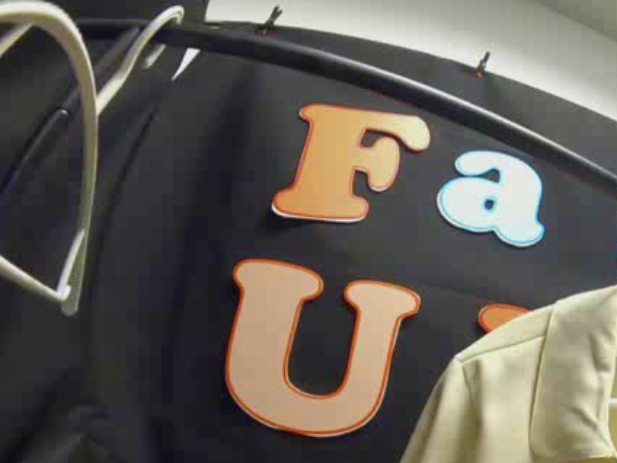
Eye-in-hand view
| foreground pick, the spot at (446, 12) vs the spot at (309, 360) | The spot at (309, 360) |
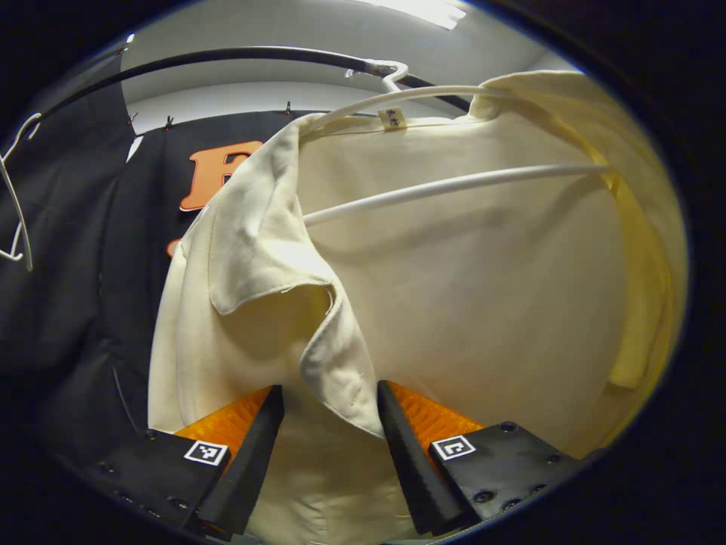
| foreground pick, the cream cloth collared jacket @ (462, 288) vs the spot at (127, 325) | The cream cloth collared jacket @ (462, 288) |
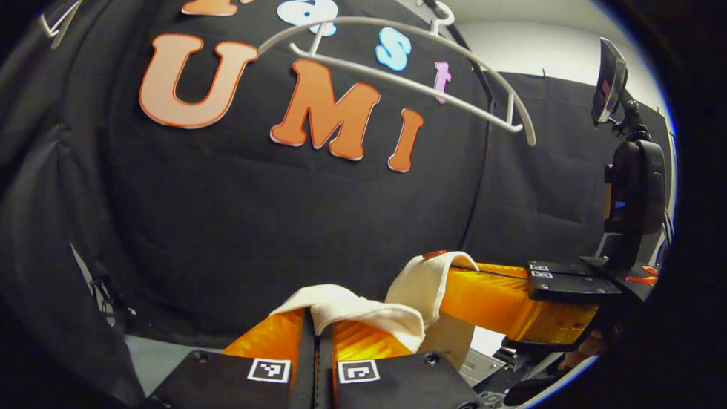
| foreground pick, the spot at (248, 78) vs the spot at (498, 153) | The spot at (248, 78) |
